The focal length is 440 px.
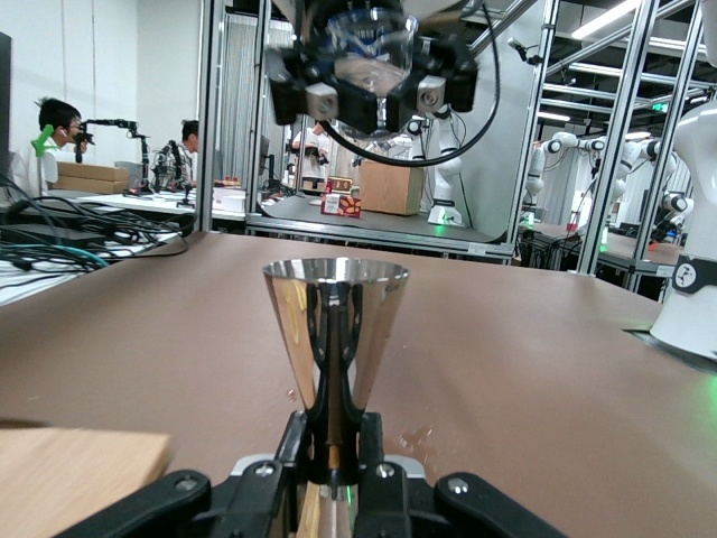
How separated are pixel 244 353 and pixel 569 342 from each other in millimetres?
484

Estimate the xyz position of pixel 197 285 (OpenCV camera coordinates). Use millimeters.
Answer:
(-275, 19, 725)

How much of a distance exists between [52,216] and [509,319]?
3.144 ft

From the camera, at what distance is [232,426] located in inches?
13.56

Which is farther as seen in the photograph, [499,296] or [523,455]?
[499,296]

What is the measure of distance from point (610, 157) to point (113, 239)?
4.456 ft

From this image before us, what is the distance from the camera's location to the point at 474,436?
1.219 feet

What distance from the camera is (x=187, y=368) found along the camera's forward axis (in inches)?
17.01

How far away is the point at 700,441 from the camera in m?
0.410

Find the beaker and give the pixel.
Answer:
(371, 50)

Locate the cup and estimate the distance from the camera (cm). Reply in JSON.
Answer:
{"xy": [335, 318], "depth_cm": 12.4}

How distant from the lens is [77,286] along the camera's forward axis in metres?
0.643

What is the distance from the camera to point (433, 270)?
1.111 metres

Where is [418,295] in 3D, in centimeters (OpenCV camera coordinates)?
(10.8, 4.1, 83.8)

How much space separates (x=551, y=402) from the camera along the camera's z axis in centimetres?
45.2

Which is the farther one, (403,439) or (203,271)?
(203,271)

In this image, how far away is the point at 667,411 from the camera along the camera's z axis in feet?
1.523

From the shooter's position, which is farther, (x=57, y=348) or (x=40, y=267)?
(x=40, y=267)

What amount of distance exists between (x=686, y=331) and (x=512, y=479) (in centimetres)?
51.3
